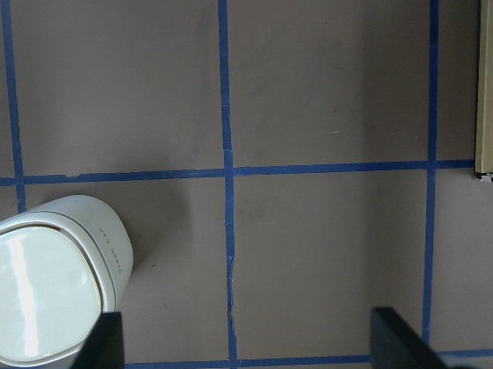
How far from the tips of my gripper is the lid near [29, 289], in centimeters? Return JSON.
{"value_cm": 25.9}
